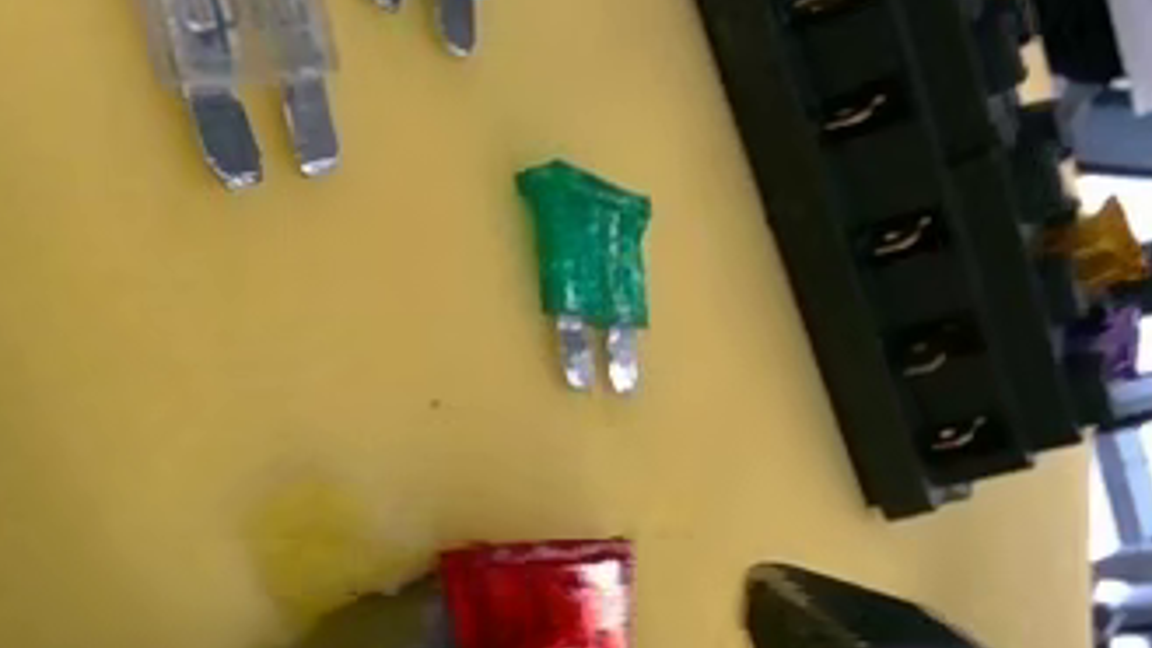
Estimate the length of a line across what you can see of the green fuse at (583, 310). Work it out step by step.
Actual span ~ 2.0 cm
Opposite edges: (583, 169), (583, 390)
Apparent span = 390 - 169 = 221 px
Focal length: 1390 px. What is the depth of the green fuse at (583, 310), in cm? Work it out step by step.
Depth = focal length * actual span / apparent span = 1390 * 2.0 / 221 = 12.6 cm
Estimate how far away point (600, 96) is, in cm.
14.3
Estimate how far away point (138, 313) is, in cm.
8.2
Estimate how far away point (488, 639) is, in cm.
10.0
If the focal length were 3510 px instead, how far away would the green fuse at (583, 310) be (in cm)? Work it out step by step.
Depth = focal length * actual span / apparent span = 3510 * 2.0 / 221 = 31.8 cm
